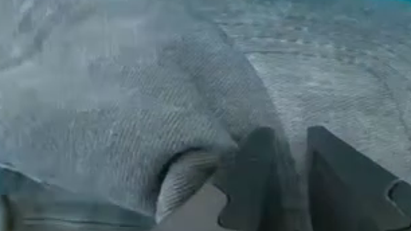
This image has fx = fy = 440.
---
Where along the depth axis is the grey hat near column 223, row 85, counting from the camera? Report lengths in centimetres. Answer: 10.9 cm
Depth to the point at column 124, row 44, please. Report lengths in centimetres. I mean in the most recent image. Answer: 11.8 cm
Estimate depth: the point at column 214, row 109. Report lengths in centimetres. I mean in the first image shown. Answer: 10.8 cm
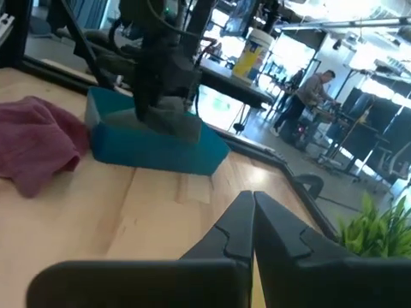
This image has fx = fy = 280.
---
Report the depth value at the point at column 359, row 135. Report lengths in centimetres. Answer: 452.4 cm
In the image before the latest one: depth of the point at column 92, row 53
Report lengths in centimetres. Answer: 12.0 cm
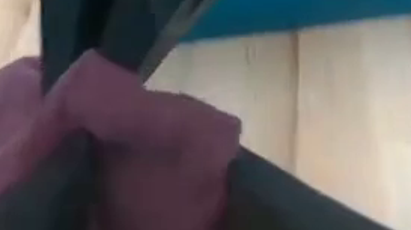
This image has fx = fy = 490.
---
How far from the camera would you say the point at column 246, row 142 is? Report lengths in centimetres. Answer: 29.3 cm
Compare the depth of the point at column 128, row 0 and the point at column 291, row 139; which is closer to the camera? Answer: the point at column 128, row 0
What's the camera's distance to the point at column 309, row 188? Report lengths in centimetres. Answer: 8.5 cm
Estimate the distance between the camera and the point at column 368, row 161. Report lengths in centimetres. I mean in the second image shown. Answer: 451.8 cm
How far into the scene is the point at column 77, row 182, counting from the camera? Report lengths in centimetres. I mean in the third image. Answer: 8.0 cm
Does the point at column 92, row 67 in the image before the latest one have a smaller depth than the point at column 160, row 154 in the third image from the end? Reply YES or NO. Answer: NO
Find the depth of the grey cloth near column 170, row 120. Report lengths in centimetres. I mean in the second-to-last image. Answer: 50.5 cm
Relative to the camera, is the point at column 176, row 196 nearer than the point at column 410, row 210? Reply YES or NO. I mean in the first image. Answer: NO
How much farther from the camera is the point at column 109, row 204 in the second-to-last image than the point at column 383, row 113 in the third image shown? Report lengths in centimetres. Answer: 6.2 cm
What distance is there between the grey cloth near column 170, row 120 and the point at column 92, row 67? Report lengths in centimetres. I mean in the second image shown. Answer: 31.6 cm
